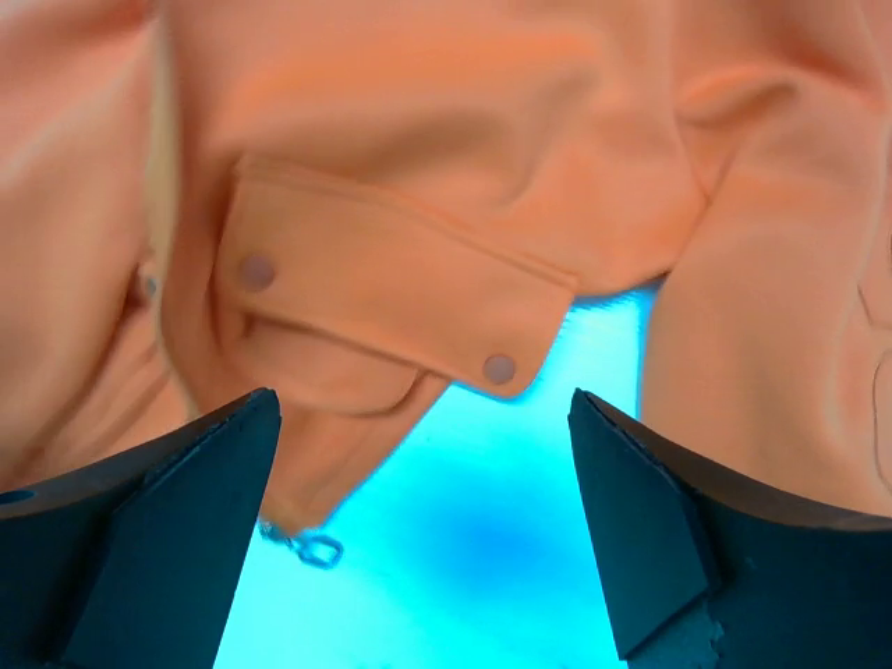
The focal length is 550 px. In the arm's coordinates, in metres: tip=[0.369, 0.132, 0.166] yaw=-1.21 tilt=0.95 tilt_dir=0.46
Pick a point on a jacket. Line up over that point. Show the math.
Jacket: pixel (349, 205)
Going straight down, the gripper lands at: (467, 389)
Gap right in the image ≈ -0.051 m
Gap up in the image ≈ 0.083 m
Image right, in the arm's axes = (cos(yaw), sin(yaw)) = (cos(-1.21), sin(-1.21)) = (0.353, -0.936)
Image up, in the arm's axes = (-sin(yaw), cos(yaw)) = (0.936, 0.353)
Move = gap right × image right + gap up × image up = -0.051 × (0.353, -0.936) + 0.083 × (0.936, 0.353) = (0.060, 0.077) m
New position = tip + move = (0.369, 0.132) + (0.060, 0.077) = (0.429, 0.209) m
Distance to move = √(0.060² + 0.077²) = 0.098 m
Lined up before moving (within 0.02 m)? 0.098 ≥ 0.02, so no
